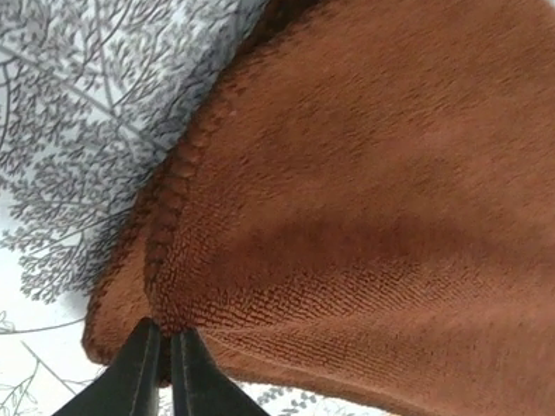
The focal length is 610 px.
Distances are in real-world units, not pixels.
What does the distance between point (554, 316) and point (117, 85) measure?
0.232 meters

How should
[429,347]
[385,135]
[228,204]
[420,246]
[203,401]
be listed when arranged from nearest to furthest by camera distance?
[203,401] < [228,204] < [385,135] < [420,246] < [429,347]

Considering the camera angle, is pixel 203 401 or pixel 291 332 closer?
pixel 203 401

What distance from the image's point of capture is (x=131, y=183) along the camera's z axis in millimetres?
157

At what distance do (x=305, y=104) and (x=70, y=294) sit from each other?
0.085m

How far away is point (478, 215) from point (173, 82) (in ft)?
0.421

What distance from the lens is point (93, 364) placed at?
0.616ft

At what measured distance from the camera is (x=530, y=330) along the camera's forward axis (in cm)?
28.5

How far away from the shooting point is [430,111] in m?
0.190

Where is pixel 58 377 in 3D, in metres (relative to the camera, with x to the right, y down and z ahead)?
(-0.070, 0.055, 0.184)

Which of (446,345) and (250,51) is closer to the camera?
(250,51)

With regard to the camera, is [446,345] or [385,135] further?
[446,345]

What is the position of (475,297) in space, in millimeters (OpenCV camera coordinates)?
(73, 34, 241)

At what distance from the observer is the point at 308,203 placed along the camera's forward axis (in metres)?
0.182

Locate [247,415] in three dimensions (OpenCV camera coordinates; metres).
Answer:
(-0.004, 0.029, 0.085)

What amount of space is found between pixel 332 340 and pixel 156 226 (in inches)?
3.37

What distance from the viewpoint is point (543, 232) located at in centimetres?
25.0

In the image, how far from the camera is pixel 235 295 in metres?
0.163

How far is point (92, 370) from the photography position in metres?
0.189

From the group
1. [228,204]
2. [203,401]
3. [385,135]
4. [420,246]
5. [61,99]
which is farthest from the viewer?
[420,246]

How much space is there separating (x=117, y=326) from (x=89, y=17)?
0.090 meters

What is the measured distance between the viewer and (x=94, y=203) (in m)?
0.155

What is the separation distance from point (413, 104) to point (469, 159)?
0.037m
